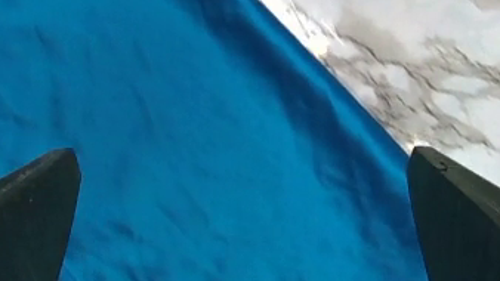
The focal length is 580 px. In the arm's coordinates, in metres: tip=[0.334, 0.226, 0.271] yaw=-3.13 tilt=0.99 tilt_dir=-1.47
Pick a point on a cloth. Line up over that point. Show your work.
Cloth: pixel (51, 12)
Where the gripper would land: (301, 156)
Offset right in the image: about -0.184 m
Offset up in the image: about 0.107 m
Image right, in the arm's axes = (cos(yaw), sin(yaw)) = (cos(-3.13), sin(-3.13)) = (-1.000, -0.012)
Image up, in the arm's axes = (-sin(yaw), cos(yaw)) = (0.012, -1.000)
Move = offset right * image right + offset up * image up = -0.184 * (-1.000, -0.012) + 0.107 * (0.012, -1.000) = (0.185, -0.105) m
Goal = tip + move = (0.334, 0.226) + (0.185, -0.105) = (0.519, 0.121) m
Length of the move = sqrt(0.185^2 + (-0.105)^2) = 0.213 m
Already lined up (within 0.02 m)? 0.213 >= 0.02, so no
